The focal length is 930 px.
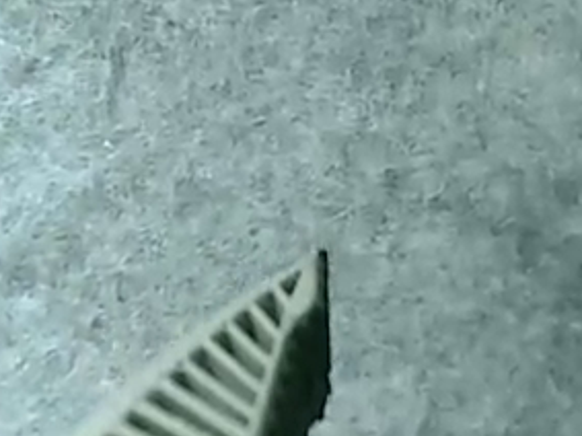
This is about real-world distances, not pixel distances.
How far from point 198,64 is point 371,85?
1.55 inches

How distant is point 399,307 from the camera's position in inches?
7.39

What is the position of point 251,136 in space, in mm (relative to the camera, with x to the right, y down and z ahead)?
(-8, -18, 203)

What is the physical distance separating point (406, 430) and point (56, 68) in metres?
0.111

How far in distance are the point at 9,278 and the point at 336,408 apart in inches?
3.03

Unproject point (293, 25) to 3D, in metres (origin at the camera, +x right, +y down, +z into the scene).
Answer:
(0.000, -0.042, 0.204)

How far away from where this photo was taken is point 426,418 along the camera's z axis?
7.20 inches

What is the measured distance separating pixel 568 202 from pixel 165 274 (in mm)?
86

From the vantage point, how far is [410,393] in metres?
0.185

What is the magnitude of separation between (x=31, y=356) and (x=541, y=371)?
0.349ft

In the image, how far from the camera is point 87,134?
0.213 m

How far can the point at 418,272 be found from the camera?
188mm

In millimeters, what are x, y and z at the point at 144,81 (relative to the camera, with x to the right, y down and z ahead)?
(-32, -30, 212)

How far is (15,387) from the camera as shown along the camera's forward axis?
0.208 metres

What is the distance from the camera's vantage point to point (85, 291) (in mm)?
207

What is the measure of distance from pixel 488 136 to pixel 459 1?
0.031 meters

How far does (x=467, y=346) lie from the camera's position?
183 mm

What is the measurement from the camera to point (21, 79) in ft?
0.720
